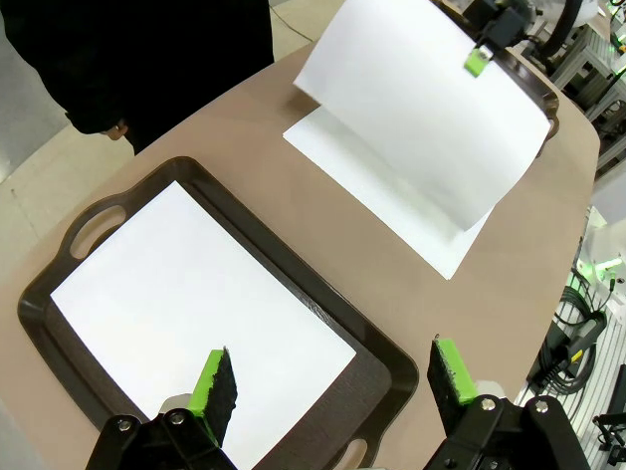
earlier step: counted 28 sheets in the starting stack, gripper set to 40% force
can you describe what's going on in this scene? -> white paper is laid out on a tan table with dark brown trays, and one sheet is being lifted by a green-tipped gripper. someone in dark clothes stands by the table, and there are cables and equipment off to the right.
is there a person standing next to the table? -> yes, someone in dark clothing is standing beside it.
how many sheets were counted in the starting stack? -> 28 sheets
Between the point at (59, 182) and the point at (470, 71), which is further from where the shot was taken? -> point at (59, 182)
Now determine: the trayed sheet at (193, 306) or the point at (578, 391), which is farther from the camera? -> point at (578, 391)
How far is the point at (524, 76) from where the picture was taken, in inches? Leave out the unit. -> 25.9
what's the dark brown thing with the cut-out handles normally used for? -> carrying or serving things
